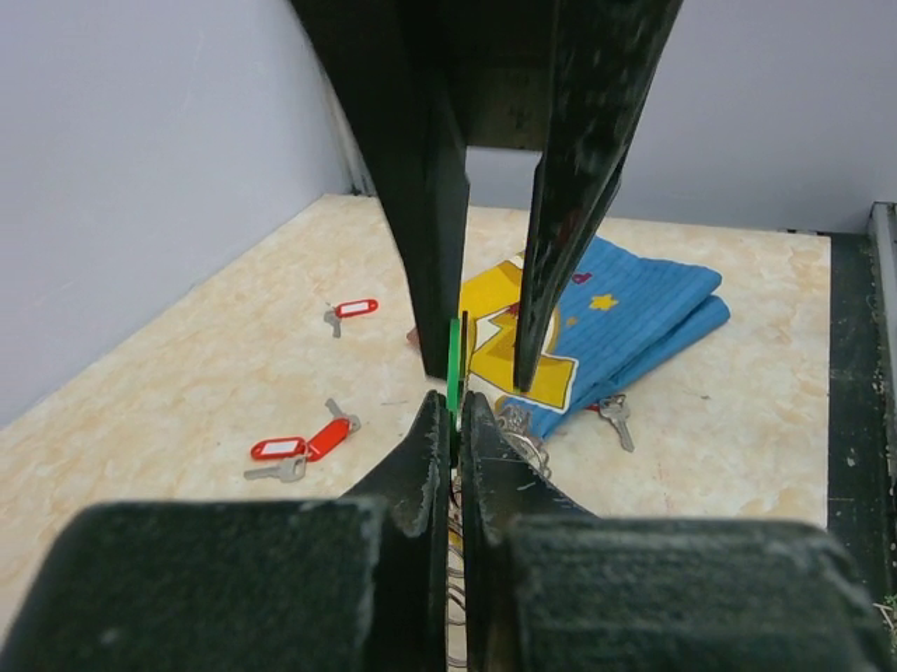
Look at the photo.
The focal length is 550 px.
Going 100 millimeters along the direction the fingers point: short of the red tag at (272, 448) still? Yes.
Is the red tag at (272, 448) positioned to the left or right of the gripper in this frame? Left.
